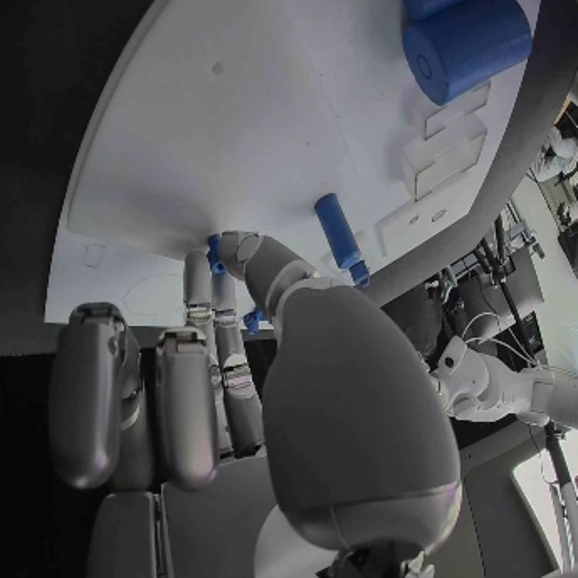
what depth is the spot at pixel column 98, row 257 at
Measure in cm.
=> About 10.7 cm
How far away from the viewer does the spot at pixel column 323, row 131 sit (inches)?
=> About 3.9 in
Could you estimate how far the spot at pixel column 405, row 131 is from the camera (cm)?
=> About 13.1 cm
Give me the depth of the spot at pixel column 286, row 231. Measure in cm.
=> About 15.4 cm
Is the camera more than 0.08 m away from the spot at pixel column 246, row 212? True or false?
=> True
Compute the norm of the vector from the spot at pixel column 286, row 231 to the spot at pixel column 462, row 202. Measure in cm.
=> About 27.1 cm
